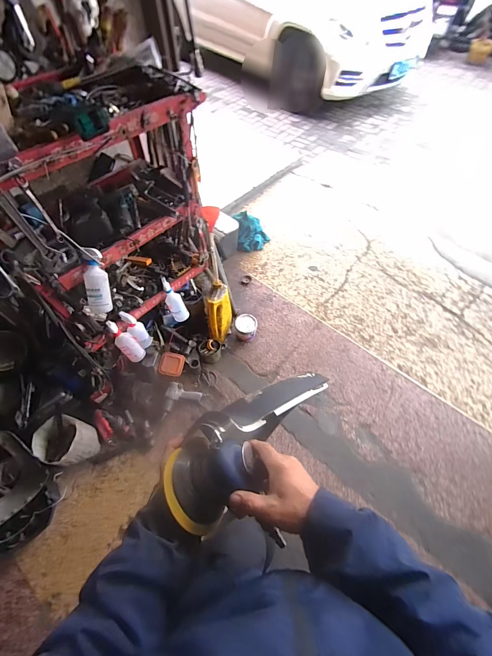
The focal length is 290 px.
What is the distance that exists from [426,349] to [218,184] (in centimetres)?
200.8

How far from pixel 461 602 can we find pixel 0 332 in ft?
4.994

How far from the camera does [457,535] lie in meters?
1.207

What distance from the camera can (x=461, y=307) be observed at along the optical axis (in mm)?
1892

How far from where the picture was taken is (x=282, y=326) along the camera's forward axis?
5.859ft

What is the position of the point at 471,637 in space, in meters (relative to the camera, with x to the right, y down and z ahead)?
(0.204, 0.279, 0.262)

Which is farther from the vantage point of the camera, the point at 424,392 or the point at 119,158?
the point at 424,392

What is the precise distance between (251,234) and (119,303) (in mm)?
1208

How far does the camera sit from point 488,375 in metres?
1.654

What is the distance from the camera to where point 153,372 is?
1.465m

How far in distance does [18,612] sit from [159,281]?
137.0 centimetres

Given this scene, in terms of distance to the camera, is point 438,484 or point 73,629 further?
point 438,484

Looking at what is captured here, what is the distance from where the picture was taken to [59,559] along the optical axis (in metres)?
1.172

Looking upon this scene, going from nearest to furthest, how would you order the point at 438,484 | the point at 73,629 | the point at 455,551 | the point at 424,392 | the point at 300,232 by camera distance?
the point at 73,629 < the point at 455,551 < the point at 438,484 < the point at 424,392 < the point at 300,232

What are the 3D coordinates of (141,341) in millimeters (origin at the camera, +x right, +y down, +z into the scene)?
(-460, 59, 1284)

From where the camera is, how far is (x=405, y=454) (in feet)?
4.580

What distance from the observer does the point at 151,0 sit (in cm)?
93.4

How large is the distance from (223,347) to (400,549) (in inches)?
54.18

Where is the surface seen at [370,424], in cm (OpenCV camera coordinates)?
(63.2, 48.8, 147.5)

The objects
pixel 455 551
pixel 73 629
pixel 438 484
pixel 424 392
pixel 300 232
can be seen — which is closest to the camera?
pixel 73 629

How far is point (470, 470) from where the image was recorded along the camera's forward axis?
138.3 cm

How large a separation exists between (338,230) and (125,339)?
1802mm

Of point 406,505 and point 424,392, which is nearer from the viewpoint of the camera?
point 406,505
